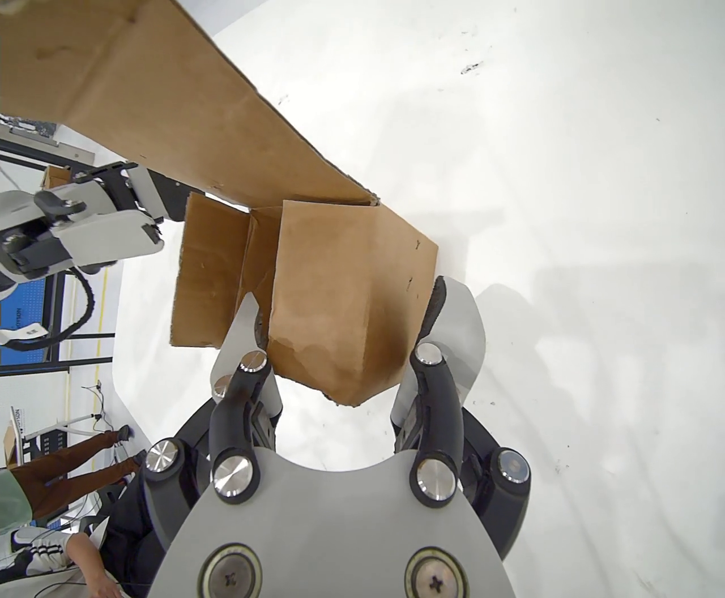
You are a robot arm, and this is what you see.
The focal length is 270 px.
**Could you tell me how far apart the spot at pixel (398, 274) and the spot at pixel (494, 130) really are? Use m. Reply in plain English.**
Approximately 0.115 m.

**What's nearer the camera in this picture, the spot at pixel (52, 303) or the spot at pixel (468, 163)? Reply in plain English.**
I'd say the spot at pixel (468, 163).

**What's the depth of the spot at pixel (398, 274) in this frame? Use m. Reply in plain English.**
It's about 0.109 m away.

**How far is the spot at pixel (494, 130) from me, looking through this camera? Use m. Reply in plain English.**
Depth: 0.149 m.

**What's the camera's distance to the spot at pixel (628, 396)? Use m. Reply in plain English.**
Somewhere near 0.108 m.

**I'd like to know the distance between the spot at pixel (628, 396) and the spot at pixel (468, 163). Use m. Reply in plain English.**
About 0.143 m, straight-line.

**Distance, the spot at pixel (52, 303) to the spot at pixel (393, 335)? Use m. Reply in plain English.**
roughly 1.407 m

